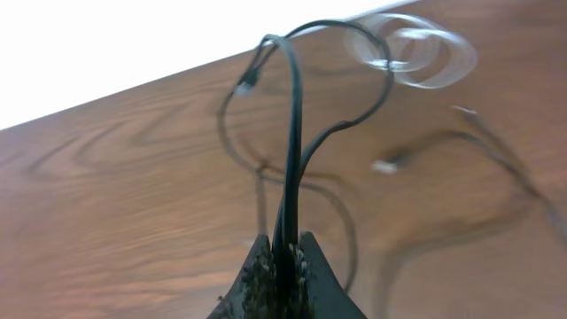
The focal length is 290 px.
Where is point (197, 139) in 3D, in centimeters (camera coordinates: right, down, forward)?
(-13.1, -2.9, 45.0)

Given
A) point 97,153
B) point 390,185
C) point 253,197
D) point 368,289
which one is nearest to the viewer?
point 368,289

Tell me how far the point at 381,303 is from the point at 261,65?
383 millimetres

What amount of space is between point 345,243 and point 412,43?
315 mm

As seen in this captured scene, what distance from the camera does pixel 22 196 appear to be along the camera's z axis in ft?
1.546

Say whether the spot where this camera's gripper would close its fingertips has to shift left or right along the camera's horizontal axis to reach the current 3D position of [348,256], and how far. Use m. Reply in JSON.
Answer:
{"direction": "right", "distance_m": 0.086}

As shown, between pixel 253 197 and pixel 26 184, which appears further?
pixel 26 184

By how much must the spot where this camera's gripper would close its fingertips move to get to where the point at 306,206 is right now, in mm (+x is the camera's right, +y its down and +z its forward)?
(36, 30, 297)

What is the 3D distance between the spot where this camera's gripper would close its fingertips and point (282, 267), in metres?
0.019

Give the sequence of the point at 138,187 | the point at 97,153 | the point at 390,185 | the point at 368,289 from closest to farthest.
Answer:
the point at 368,289 → the point at 390,185 → the point at 138,187 → the point at 97,153

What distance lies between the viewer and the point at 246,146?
433mm

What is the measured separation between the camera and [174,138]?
0.457 meters

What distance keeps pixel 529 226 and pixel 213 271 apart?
0.395 metres

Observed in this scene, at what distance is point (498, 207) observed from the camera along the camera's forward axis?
351 millimetres

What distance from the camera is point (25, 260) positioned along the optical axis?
435 mm

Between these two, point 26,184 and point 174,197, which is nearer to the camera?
point 174,197

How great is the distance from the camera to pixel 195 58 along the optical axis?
1.561 ft

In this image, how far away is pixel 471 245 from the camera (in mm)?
344

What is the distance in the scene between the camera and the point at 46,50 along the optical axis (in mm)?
395

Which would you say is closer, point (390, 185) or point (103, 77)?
point (390, 185)

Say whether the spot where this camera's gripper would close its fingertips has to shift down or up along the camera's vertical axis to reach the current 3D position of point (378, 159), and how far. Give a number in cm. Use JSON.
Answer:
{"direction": "up", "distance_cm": 3.4}

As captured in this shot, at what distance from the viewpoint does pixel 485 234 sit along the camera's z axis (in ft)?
1.133

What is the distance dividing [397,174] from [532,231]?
16.4 cm

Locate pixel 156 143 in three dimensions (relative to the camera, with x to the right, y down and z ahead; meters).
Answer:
(-0.199, -0.023, 0.460)

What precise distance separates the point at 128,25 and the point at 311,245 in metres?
0.427

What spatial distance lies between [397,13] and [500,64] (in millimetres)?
169

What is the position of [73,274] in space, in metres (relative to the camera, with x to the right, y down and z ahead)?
(-0.304, 0.170, 0.416)
